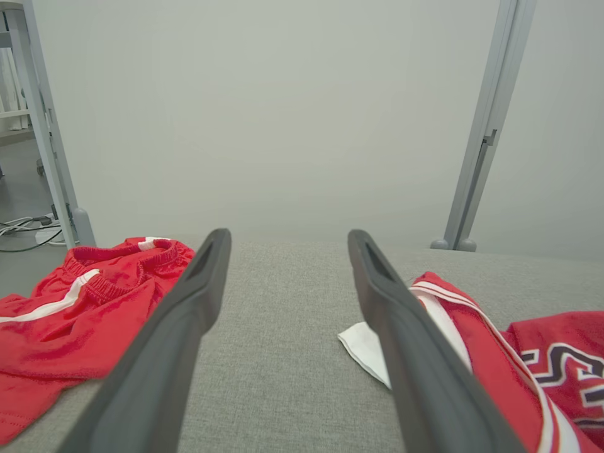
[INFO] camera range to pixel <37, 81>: 0.717 m
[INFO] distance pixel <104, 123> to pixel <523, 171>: 0.947 m
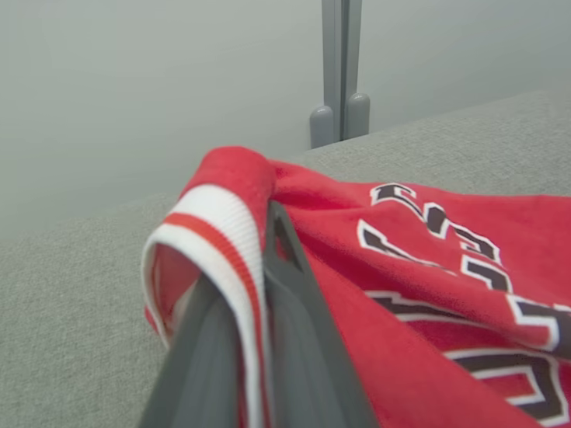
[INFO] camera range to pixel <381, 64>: 0.587 m
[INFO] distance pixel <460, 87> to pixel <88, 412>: 0.699 m
